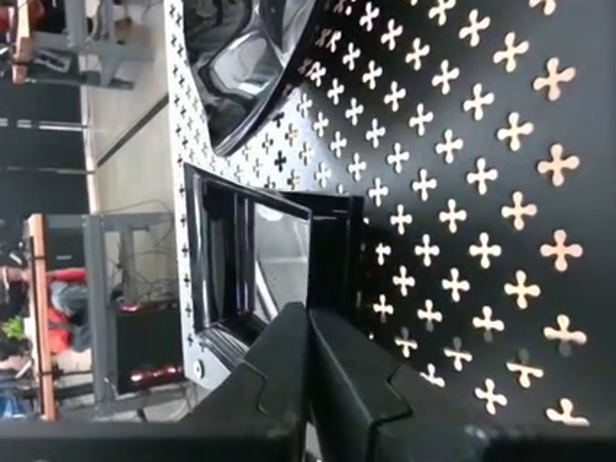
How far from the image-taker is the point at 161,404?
3061mm

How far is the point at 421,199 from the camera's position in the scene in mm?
118

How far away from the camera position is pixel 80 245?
2.752 metres

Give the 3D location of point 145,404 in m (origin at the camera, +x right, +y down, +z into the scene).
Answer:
(-0.987, 1.055, 2.735)

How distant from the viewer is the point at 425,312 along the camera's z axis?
11.8 centimetres

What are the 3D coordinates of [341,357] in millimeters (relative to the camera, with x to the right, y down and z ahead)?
(5, 21, 78)

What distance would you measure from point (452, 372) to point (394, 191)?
4.7 centimetres

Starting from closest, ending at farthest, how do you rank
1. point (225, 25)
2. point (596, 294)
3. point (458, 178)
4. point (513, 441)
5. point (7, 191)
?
point (513, 441)
point (596, 294)
point (458, 178)
point (225, 25)
point (7, 191)

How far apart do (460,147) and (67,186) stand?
484.3cm

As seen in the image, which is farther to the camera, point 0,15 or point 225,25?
point 0,15

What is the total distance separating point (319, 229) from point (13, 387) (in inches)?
139.48

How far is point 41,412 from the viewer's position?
8.349 feet

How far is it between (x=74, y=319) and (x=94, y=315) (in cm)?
31.4

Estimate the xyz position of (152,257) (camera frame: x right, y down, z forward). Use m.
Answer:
(-1.050, 0.176, 3.089)

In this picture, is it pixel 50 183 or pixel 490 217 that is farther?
pixel 50 183

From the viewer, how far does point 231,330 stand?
0.486 ft

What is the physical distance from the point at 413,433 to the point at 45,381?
2.987 meters

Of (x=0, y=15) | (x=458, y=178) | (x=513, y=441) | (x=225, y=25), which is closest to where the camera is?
(x=513, y=441)

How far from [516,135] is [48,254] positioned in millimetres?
2984

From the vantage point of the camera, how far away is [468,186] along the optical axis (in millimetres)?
107

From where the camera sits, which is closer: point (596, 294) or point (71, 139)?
point (596, 294)

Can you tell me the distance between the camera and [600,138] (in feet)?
0.282

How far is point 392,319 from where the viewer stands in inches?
4.99
